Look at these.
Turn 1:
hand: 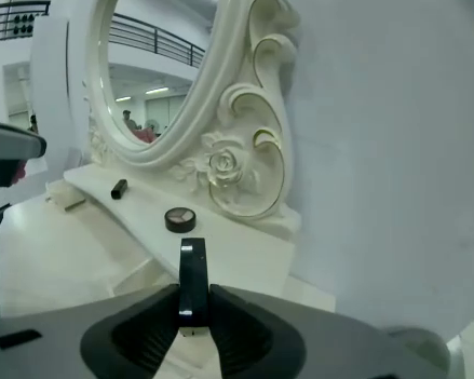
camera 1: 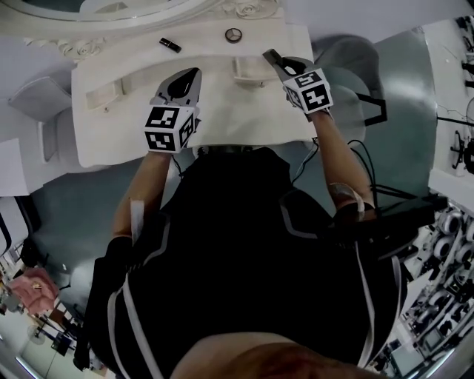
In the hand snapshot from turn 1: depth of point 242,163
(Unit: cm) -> 22.6
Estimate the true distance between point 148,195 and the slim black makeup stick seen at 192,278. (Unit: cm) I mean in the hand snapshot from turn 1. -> 27.0
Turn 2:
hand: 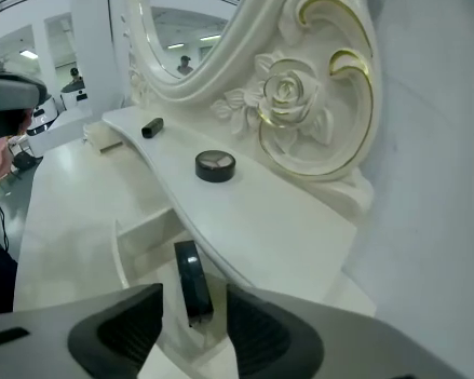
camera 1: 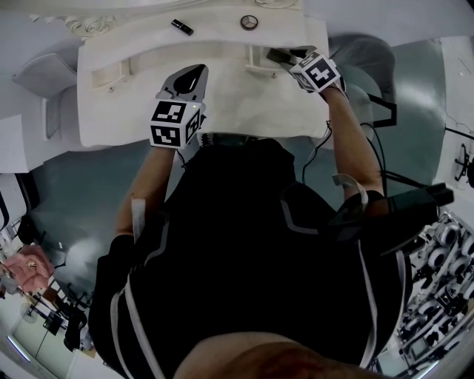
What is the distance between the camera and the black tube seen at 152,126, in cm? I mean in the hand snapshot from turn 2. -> 27.6
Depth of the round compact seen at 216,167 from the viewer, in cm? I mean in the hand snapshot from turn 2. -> 18.6
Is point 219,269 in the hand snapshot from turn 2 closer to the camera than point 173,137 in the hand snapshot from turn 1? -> yes
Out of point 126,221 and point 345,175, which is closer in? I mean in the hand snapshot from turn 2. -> point 345,175
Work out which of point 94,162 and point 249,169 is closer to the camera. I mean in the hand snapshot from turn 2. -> point 249,169
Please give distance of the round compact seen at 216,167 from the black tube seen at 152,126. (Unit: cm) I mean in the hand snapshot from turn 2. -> 18.7
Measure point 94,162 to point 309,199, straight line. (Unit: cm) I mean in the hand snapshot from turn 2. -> 52.3
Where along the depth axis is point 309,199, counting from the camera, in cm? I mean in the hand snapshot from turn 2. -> 19.1
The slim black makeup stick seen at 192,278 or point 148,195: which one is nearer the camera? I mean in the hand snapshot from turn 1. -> slim black makeup stick seen at 192,278
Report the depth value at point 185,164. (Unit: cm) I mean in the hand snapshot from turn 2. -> 21.4
